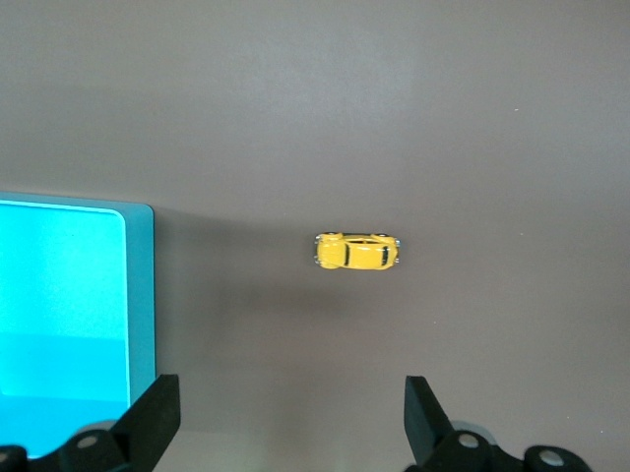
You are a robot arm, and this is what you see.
> how far away is the yellow beetle car at column 358, row 252 from the camera in this shot
About 45.5 cm.
> Find which of pixel column 318, row 314 and the turquoise bin at column 138, row 296 lies farther from the camera.
Pixel column 318, row 314.
> Estimate the distance from the camera to pixel column 518, row 401.
About 58.3 cm.
> How far is the yellow beetle car at column 358, row 252 located from the turquoise bin at column 138, row 296?
About 27.1 cm.
> Tell me: pixel column 470, row 417 or pixel column 117, row 168, which is nearer the camera?
Pixel column 117, row 168.
